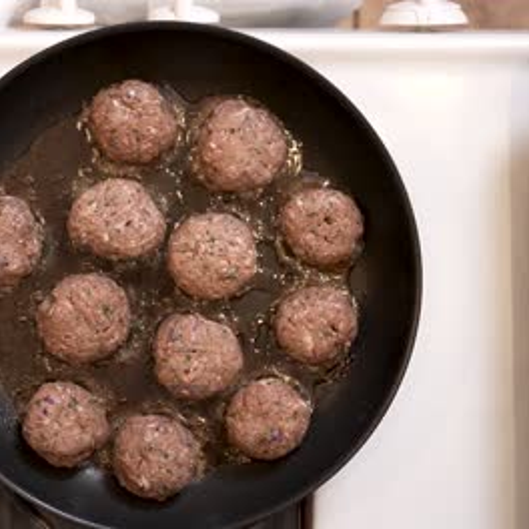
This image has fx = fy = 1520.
**Question:** For a two-finger grasp, how wide is the browned meat patty @ (117, 221)?
**Answer:** About 2.3 inches.

**Question:** Tell me the distance between the camera and the browned meat patty @ (117, 221).
**Answer:** About 35.7 inches.

